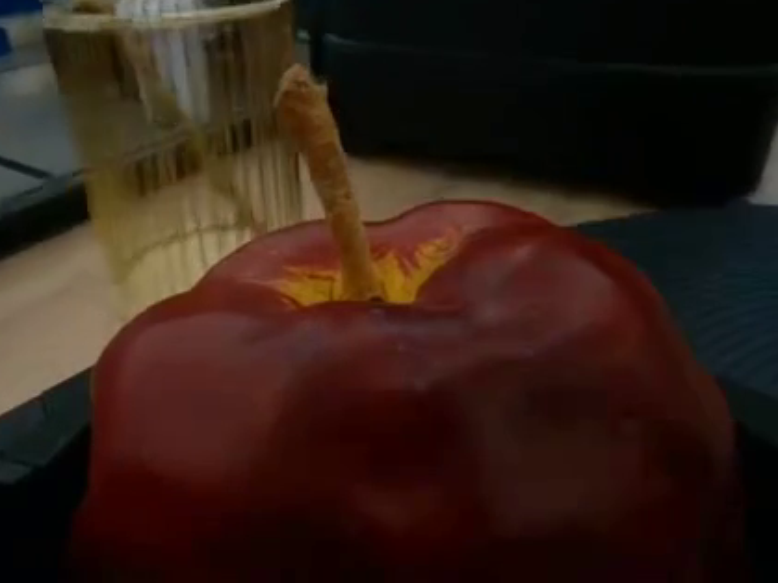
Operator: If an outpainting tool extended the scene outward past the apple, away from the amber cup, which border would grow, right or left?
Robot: Right.
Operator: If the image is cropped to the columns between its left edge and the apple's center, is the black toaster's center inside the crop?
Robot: No.
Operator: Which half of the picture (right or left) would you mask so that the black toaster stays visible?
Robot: Left.
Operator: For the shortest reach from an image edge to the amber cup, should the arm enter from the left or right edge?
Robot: Left.
